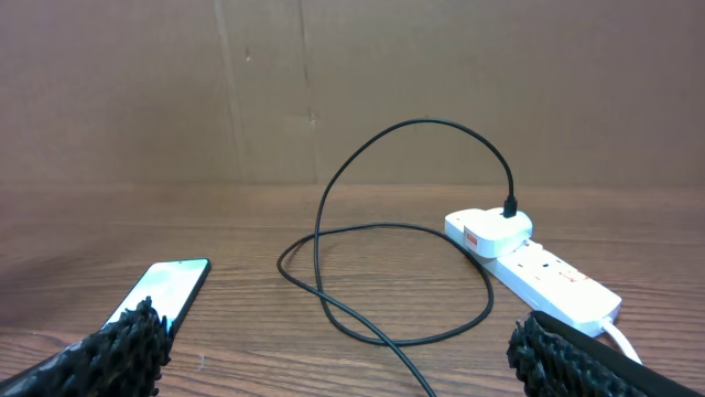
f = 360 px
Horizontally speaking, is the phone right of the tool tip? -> No.
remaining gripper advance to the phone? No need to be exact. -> Something like 25 centimetres.
